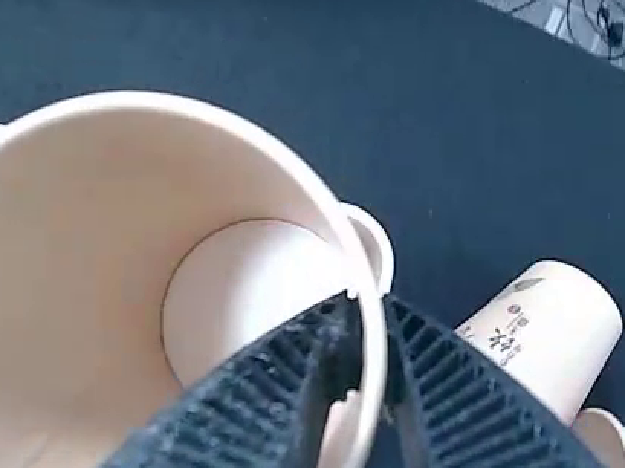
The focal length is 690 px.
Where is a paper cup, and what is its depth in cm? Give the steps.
Position in the image: (547, 329)
Endpoints: (504, 289), (601, 369)
Apparent span = sqrt((601 - 504)^2 + (369 - 289)^2) = 126 px
Actual span ≈ 5.2 cm
Distance = focal length * actual span / apparent span = 690 * 5.2 / 126 = 28.5 cm
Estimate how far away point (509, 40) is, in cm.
41.9
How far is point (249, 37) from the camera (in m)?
0.384
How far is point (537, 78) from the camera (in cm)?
41.3
